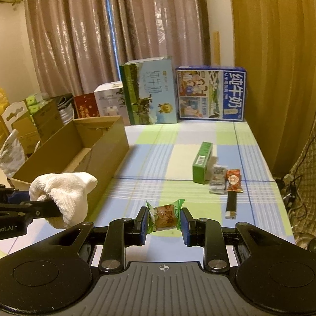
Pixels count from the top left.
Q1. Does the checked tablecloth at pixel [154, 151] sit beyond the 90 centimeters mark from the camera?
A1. No.

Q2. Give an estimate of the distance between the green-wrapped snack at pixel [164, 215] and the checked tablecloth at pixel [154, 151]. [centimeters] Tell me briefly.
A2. Around 48.5 centimeters, point to point.

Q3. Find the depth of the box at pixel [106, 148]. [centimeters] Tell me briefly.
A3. About 48.5 centimeters from the camera.

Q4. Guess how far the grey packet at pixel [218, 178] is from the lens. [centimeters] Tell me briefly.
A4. I'd say 44.0 centimeters.

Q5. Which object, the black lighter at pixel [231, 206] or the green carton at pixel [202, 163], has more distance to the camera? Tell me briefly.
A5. The green carton is farther.

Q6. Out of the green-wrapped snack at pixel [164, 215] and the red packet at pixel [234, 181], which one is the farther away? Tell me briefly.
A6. The red packet.

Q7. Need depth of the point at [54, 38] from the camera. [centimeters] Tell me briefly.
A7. Around 135.1 centimeters.

